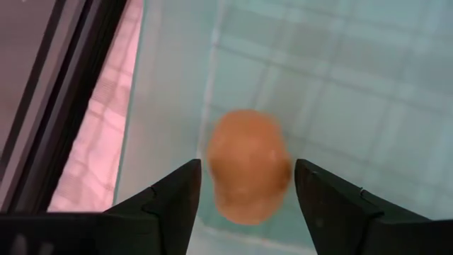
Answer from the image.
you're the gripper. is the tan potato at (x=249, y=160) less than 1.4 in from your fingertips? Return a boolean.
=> True
